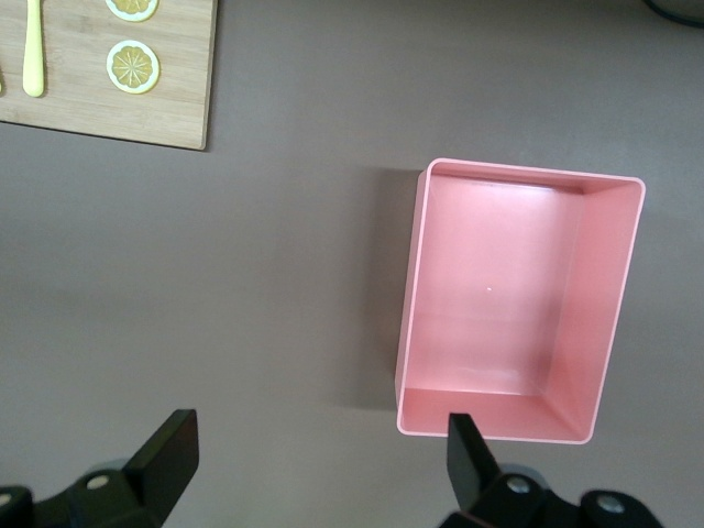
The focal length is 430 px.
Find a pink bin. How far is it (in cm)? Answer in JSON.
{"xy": [521, 250], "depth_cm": 56.8}
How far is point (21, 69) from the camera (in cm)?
49.1
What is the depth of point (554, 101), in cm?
53.4
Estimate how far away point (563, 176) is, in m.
0.48
